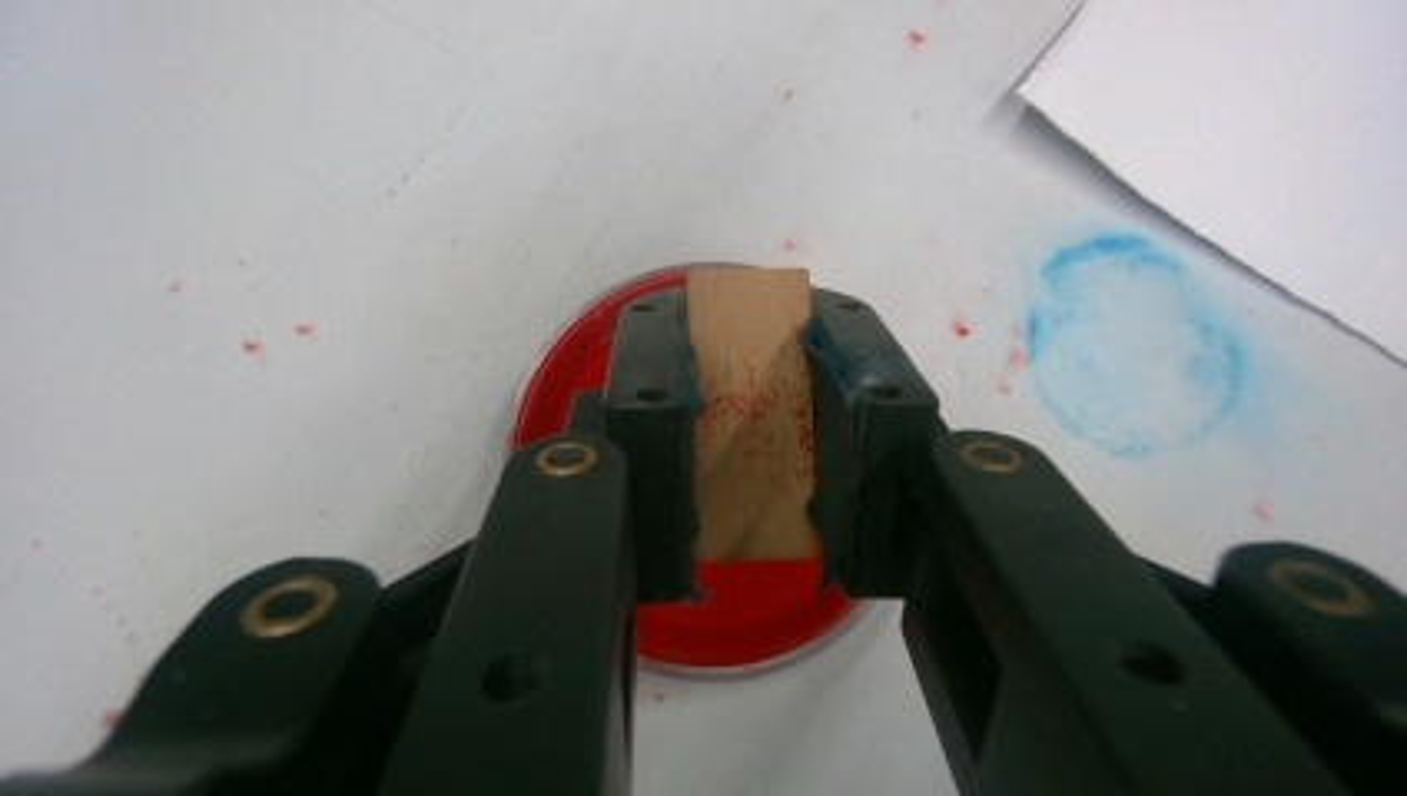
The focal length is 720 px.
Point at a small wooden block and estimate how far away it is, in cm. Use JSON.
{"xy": [748, 303], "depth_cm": 10.2}
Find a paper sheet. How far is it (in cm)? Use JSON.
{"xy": [1232, 101], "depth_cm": 16.4}
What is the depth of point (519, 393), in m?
0.150
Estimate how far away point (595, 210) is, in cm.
16.2
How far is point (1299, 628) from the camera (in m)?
0.058
